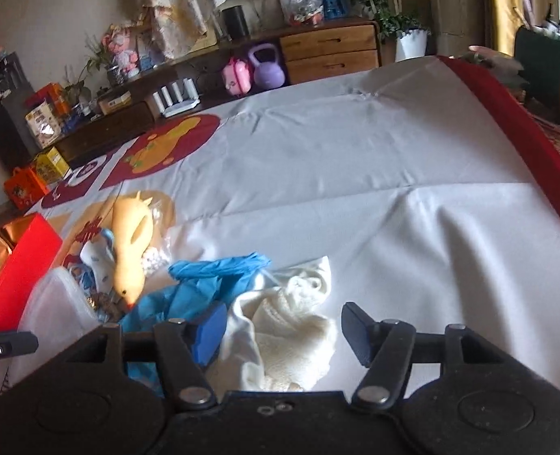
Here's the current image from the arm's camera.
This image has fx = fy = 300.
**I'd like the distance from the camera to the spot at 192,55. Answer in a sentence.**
The distance from the camera to the spot at 192,55 is 151.8 centimetres.

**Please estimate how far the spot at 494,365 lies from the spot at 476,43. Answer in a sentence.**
The segment joining the spot at 494,365 and the spot at 476,43 has a length of 179.3 centimetres.

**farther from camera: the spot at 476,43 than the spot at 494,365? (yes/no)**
Yes.

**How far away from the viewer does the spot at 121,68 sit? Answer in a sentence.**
The camera depth at the spot at 121,68 is 157.8 centimetres.

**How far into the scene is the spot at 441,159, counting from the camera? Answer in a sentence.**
The camera depth at the spot at 441,159 is 29.7 centimetres.

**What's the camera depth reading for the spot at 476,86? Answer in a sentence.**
The spot at 476,86 lies at roughly 31.9 centimetres from the camera.

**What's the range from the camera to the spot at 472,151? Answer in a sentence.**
Relative to the camera, the spot at 472,151 sits at a depth of 28.9 centimetres.

